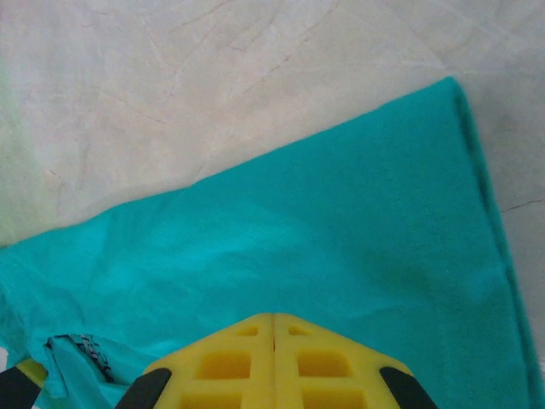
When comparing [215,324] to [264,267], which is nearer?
[264,267]

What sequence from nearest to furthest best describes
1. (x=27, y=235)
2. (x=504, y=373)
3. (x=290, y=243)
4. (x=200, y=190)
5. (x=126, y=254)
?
(x=504, y=373) → (x=290, y=243) → (x=200, y=190) → (x=126, y=254) → (x=27, y=235)

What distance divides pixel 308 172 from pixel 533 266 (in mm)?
70

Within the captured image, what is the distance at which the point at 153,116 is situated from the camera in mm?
165

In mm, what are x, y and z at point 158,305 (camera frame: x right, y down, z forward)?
(-65, 59, 198)

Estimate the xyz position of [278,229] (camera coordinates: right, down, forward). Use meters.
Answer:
(0.004, 0.009, 0.131)

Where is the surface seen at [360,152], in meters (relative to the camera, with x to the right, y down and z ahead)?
(0.029, -0.017, 0.106)

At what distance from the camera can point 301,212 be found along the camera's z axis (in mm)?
123

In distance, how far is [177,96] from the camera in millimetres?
152

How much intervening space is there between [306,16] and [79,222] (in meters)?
0.220

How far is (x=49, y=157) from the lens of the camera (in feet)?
0.821

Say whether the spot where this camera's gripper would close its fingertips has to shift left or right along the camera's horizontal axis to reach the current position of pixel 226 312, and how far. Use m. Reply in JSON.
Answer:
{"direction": "left", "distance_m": 0.023}

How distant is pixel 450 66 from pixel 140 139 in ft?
0.481

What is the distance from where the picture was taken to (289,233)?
0.129 m

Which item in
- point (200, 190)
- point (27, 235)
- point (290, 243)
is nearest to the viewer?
point (290, 243)

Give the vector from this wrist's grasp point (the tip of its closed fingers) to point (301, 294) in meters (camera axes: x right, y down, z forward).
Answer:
(0.012, 0.000, 0.041)

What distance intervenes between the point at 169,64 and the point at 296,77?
0.221 feet

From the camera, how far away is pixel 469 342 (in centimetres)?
10.0

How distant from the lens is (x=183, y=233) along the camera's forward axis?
163 millimetres

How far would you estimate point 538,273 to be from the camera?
0.087 metres

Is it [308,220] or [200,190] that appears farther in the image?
[200,190]

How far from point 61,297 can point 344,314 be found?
263 mm

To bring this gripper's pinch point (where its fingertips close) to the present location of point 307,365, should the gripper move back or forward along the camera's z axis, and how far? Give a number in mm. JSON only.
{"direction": "back", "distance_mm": 20}

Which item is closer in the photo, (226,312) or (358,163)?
(358,163)

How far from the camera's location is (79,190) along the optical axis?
23.4 cm

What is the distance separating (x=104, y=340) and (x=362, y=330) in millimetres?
216

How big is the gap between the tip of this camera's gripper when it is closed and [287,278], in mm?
45
